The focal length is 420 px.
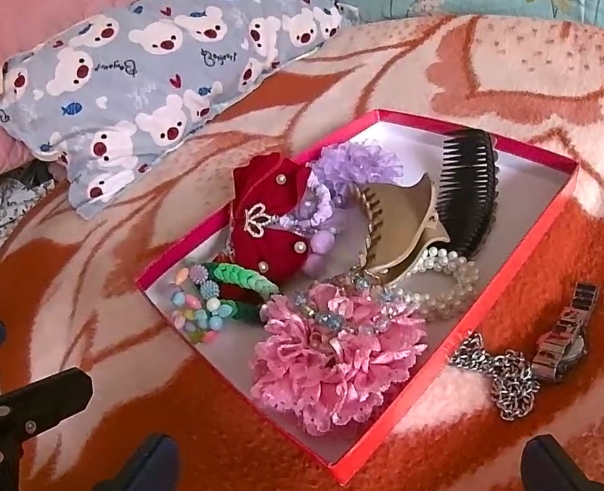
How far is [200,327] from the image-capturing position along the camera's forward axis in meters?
0.26

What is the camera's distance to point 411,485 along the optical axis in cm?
16.4

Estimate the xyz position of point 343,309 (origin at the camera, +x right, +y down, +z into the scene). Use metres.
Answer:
(0.020, 0.031, 0.202)

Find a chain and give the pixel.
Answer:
(508,382)

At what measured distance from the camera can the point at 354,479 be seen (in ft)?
0.56

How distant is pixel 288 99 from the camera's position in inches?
22.20

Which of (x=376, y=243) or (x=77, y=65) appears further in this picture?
(x=77, y=65)

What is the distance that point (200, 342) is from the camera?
0.847 feet

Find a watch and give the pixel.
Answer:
(565, 342)

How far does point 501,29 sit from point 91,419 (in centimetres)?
61.0

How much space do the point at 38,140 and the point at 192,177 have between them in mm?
253

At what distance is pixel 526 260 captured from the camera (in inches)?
9.70

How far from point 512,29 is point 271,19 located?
0.35 metres

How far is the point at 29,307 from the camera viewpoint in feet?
1.28

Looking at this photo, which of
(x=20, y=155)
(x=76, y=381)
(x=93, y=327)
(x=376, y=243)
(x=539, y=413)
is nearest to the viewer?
(x=76, y=381)

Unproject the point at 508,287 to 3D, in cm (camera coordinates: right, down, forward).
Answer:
(12.9, 2.3, 23.6)

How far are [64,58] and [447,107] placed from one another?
19.48 inches

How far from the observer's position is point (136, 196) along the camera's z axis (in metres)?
0.48
